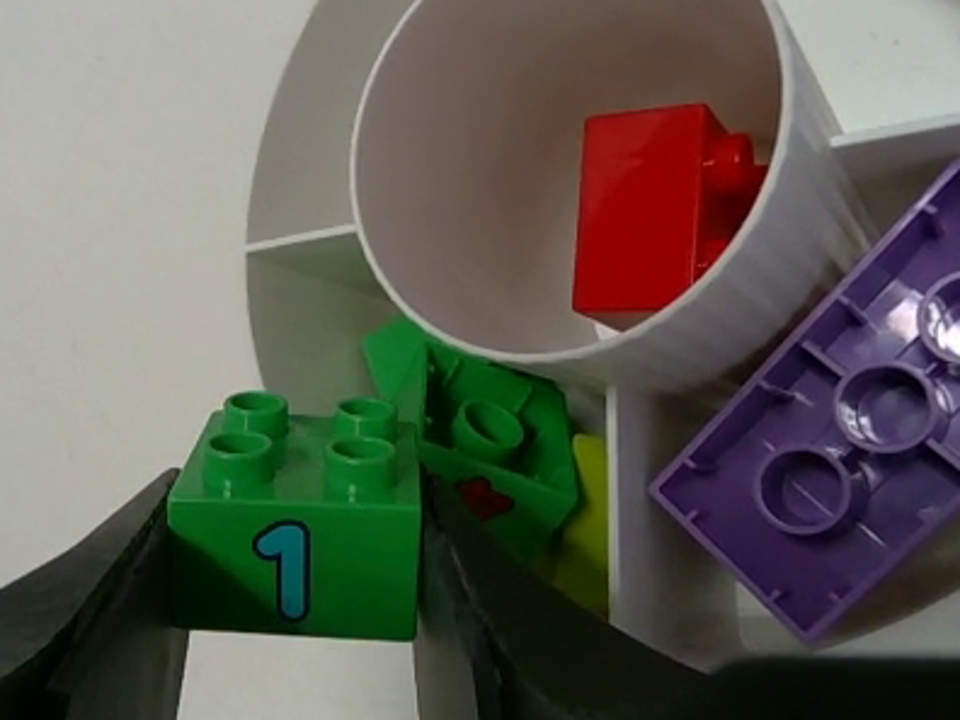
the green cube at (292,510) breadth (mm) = 32
